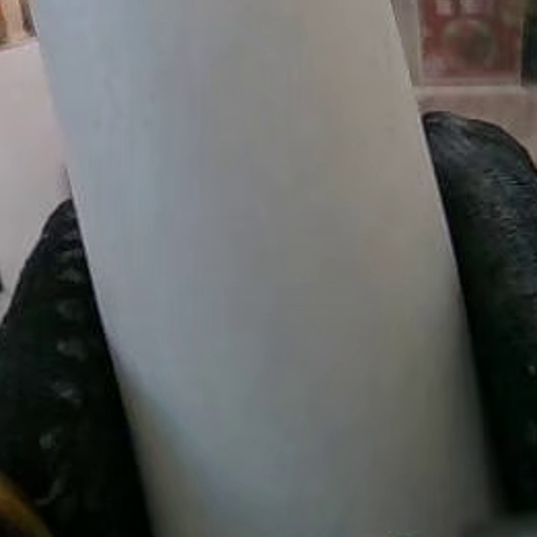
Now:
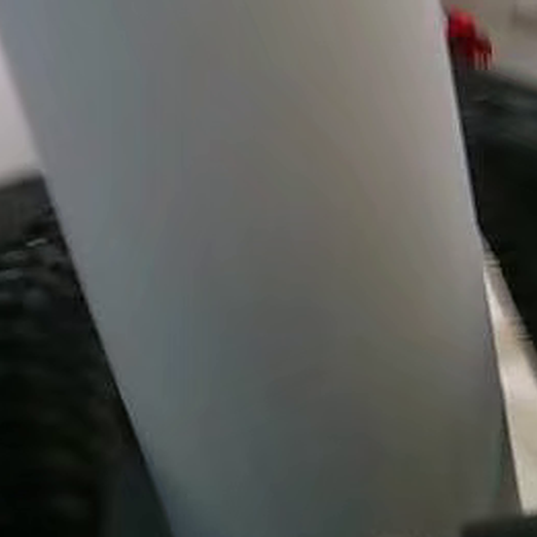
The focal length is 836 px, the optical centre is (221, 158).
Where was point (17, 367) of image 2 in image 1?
moved
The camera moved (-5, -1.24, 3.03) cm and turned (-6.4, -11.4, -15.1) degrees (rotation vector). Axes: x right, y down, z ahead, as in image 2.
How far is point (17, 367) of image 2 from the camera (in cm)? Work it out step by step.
In image 1: it moved, so can't triangulate
Estimated depth ≈ 7.7 cm
